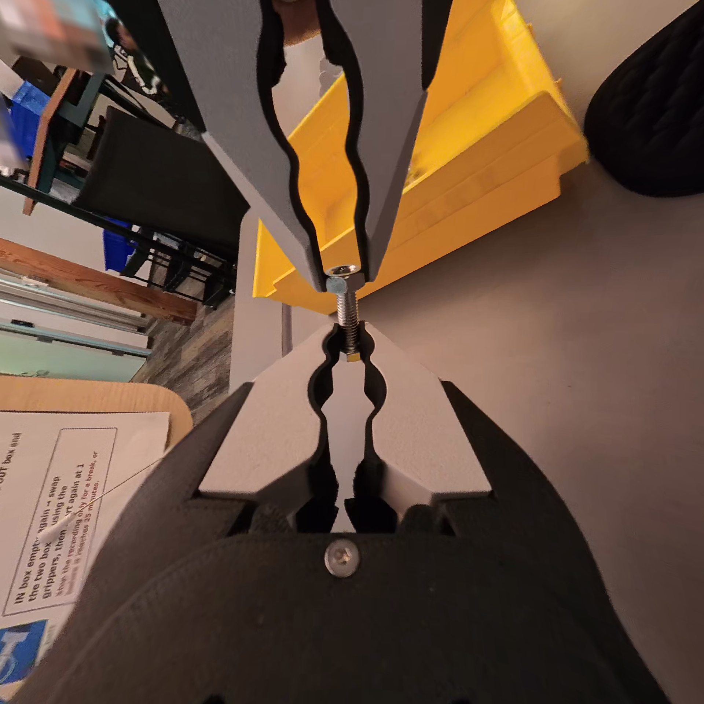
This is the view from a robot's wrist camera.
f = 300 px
Input: The spot at <76, 370> is how far from the camera?
a) 1591.0 centimetres
b) 593.5 centimetres
c) 971.8 centimetres
d) 362.5 centimetres
Output: d) 362.5 centimetres
Input: How far into the scene is the spot at <500, 183>, counting from the camera?
a) 36.7 centimetres
b) 12.1 centimetres
c) 21.1 centimetres
Output: c) 21.1 centimetres
Input: does the spot at <422, 48> sit closer to the lens than the spot at <514, 149> does
a) No
b) Yes
Output: b) Yes
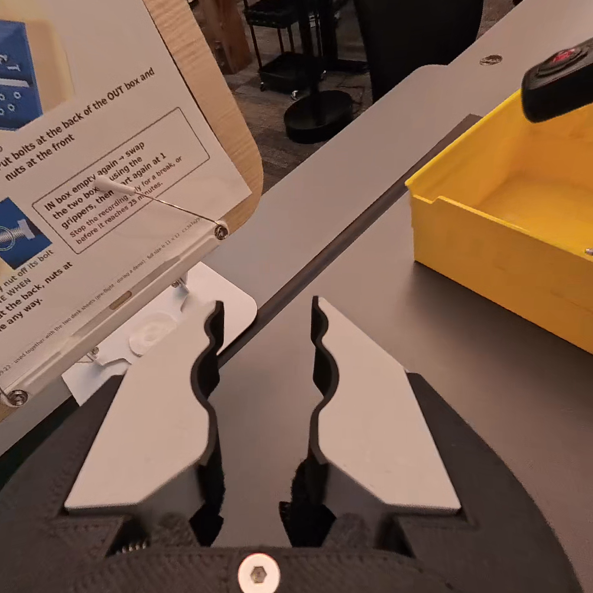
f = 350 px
Input: The spot at <135, 377> is how far from the camera?
a) 4.3 centimetres
b) 36.0 centimetres
c) 8.8 centimetres
d) 17.8 centimetres
Output: c) 8.8 centimetres
Input: How far into the scene is the spot at <569, 131>, counting from the camera?
a) 81.2 centimetres
b) 40.9 centimetres
Output: b) 40.9 centimetres
Input: does the spot at <564, 28> sit closer to the lens than the spot at <307, 370> does
a) Yes
b) No
Output: b) No
